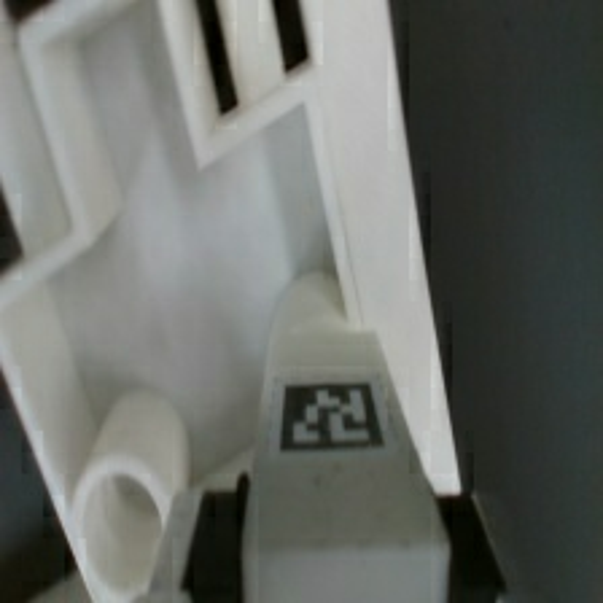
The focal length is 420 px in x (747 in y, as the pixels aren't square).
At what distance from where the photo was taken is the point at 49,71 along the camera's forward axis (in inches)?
4.47

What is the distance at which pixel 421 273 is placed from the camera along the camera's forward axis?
0.127m

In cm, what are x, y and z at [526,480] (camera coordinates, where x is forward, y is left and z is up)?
(17.7, -9.2, -4.3)

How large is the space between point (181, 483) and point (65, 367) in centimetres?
4.6

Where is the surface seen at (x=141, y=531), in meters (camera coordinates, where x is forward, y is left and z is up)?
(0.157, 0.060, -0.049)

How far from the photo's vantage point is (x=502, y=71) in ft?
0.478

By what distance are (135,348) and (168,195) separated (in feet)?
0.113

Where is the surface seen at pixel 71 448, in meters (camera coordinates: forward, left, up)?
(0.142, 0.078, -0.028)

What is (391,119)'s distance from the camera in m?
0.118

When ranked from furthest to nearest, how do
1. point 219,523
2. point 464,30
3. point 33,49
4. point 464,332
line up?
point 464,332 → point 464,30 → point 33,49 → point 219,523

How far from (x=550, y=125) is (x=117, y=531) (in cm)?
17.3

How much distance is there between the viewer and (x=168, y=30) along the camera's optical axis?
11.1 cm

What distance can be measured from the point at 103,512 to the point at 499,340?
149 mm

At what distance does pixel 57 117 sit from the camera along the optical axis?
0.114 metres

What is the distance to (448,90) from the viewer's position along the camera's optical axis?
5.73 inches

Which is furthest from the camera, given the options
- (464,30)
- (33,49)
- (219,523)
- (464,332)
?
(464,332)

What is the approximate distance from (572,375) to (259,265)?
0.126 metres

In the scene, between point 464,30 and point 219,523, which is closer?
point 219,523

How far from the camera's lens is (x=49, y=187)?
127 mm

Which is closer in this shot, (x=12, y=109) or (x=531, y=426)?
(x=12, y=109)

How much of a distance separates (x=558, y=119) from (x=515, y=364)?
0.175ft

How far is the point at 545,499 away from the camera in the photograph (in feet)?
0.591
